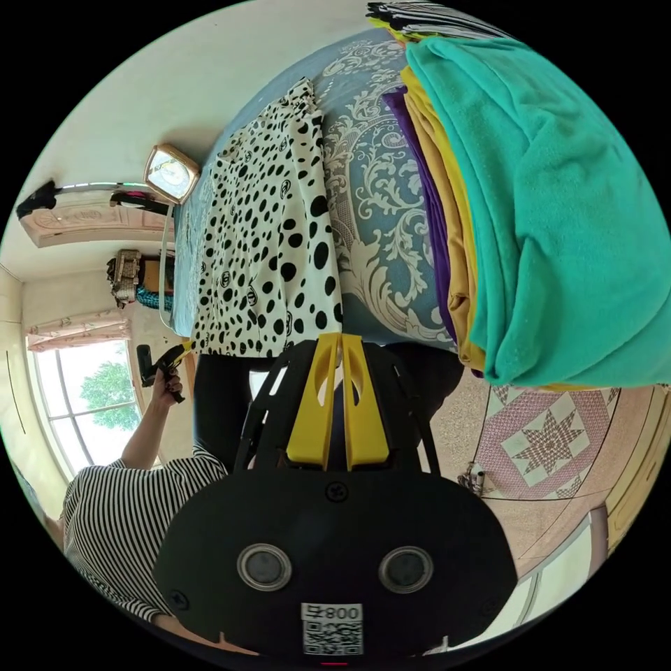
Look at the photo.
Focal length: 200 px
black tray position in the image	Not in frame.
